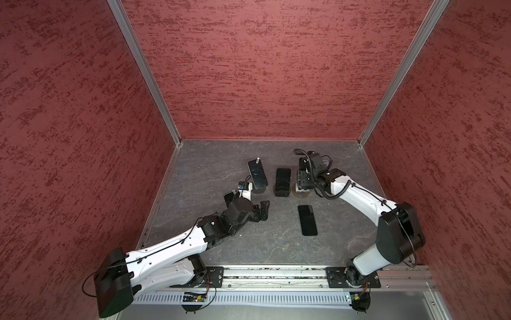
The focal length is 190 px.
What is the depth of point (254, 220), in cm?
68.8
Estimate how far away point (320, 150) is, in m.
1.194
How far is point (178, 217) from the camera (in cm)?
91.2
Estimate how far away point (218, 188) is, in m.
1.014
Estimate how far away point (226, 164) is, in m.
1.114
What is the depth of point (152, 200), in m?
1.010
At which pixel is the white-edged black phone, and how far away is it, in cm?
(308, 224), 88.6 cm
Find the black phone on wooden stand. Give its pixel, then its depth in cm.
(283, 176), 92.1 cm
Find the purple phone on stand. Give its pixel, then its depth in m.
(257, 171), 0.962 m
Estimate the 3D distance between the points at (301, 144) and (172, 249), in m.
0.939
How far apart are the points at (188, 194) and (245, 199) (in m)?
0.508
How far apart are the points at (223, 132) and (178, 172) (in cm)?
36.2
